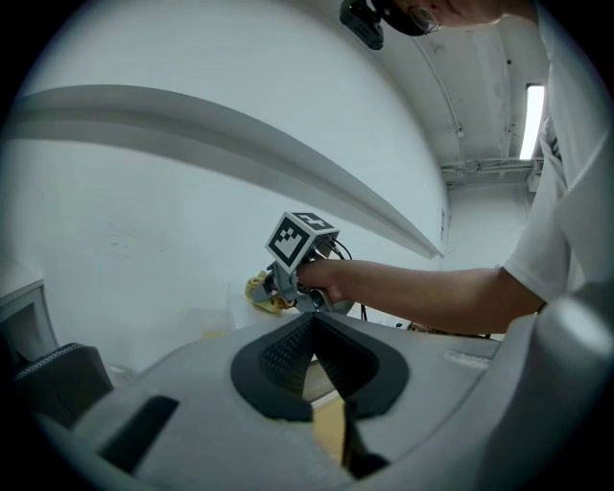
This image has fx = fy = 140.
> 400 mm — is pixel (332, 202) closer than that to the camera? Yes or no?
no
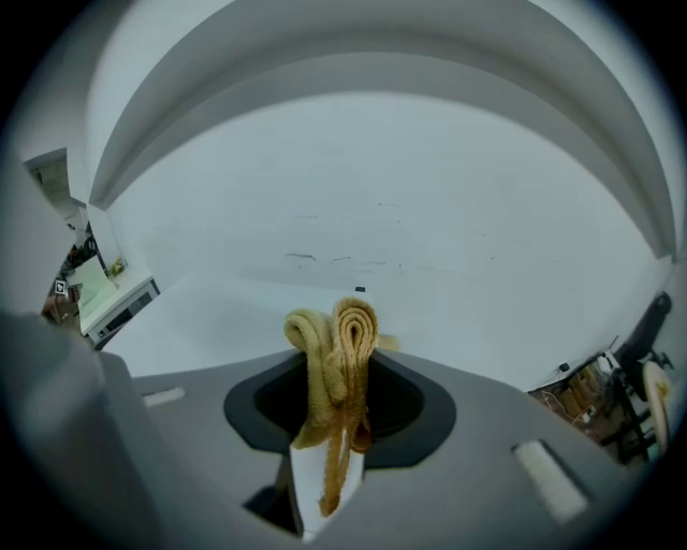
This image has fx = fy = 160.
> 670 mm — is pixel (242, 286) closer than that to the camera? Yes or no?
yes
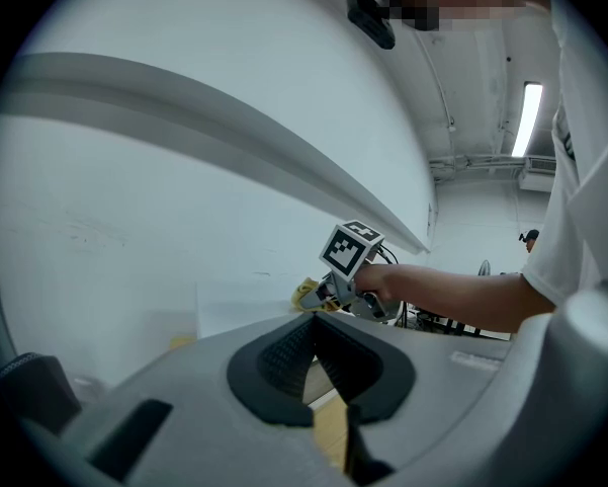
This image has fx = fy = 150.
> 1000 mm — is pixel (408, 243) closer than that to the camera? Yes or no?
no
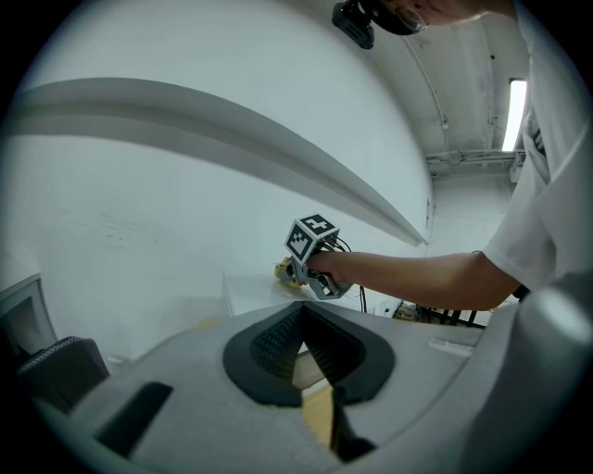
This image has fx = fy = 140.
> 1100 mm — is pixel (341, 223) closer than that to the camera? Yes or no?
yes
